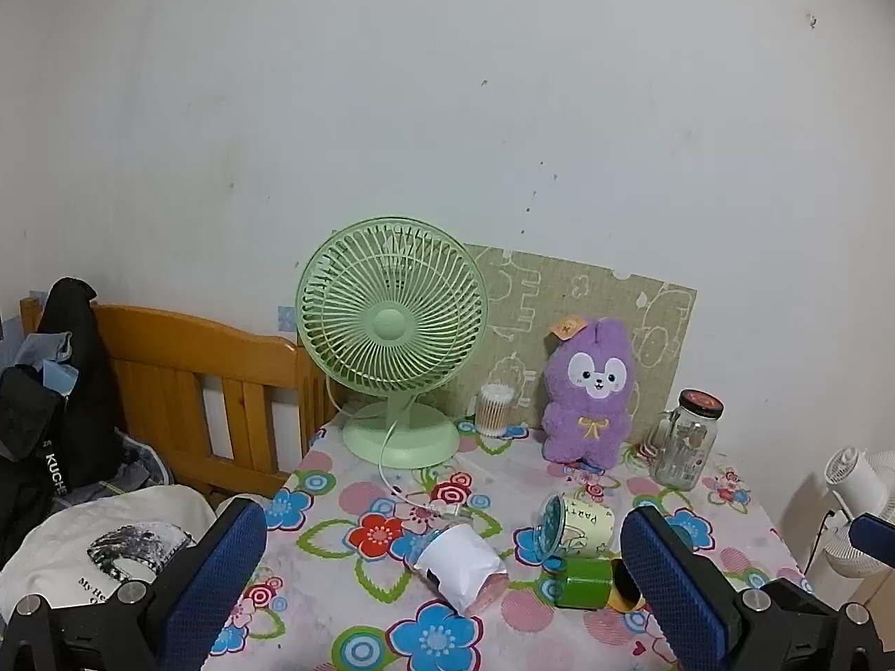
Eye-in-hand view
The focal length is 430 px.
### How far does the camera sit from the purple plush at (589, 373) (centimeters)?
Approx. 59.4cm

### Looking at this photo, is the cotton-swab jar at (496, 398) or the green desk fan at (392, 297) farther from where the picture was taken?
The cotton-swab jar

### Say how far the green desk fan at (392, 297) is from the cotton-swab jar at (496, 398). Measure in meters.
Approx. 0.278m

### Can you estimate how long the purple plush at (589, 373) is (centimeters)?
Approx. 20.9cm

